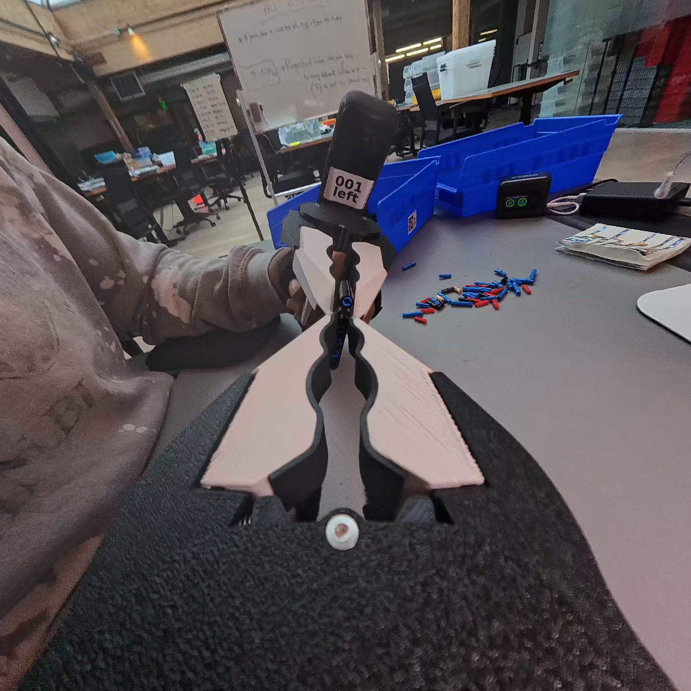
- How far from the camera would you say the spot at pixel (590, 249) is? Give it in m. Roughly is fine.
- 0.36 metres
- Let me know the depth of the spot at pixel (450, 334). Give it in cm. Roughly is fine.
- 31 centimetres
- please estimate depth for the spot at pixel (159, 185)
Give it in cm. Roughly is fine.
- 392 centimetres
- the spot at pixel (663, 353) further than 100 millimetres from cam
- yes
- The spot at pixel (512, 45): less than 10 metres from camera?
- yes
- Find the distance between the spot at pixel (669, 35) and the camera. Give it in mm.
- 3162 millimetres
